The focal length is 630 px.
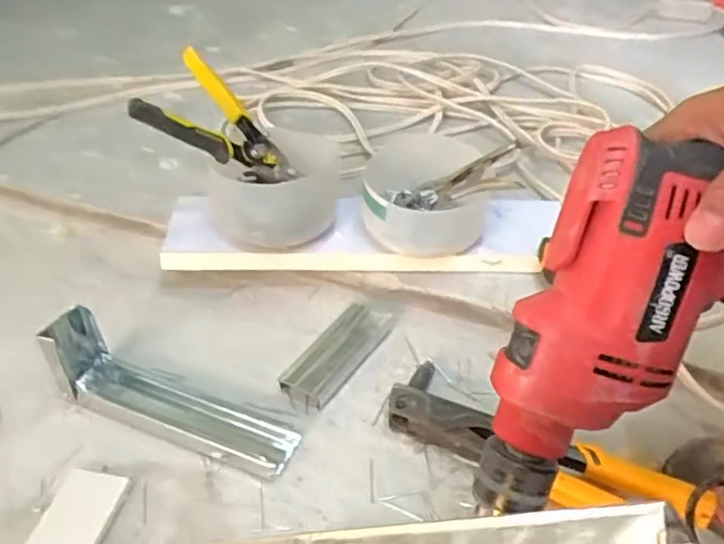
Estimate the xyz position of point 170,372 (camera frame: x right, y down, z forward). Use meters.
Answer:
(-0.192, 0.101, 0.631)

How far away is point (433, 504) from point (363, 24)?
109.9cm

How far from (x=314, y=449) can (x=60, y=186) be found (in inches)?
19.36

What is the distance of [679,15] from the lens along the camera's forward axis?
4.544ft

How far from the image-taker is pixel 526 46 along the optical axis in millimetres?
1299

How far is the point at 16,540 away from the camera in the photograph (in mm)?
499

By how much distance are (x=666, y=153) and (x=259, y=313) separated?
1.607ft

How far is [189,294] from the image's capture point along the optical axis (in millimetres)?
719

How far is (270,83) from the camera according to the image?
1.038m

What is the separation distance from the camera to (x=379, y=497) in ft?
1.794

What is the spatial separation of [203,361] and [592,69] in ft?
2.927

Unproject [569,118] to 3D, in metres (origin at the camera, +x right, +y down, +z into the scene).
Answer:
(0.325, -0.240, 0.989)

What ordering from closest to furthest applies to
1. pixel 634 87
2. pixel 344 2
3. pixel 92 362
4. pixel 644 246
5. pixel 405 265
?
pixel 644 246 → pixel 92 362 → pixel 405 265 → pixel 634 87 → pixel 344 2

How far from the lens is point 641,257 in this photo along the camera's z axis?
30.6 centimetres

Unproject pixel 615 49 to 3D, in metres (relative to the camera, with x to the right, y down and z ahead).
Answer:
(0.527, -0.463, 1.312)

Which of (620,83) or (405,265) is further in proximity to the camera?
(620,83)

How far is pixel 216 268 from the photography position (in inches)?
27.67

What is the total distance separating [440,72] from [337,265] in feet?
1.799

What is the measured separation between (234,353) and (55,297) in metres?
0.209

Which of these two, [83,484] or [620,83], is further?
[620,83]

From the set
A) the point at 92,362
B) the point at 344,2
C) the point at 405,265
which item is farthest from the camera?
the point at 344,2

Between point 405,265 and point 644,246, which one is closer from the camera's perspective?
point 644,246

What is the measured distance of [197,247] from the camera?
69.4cm
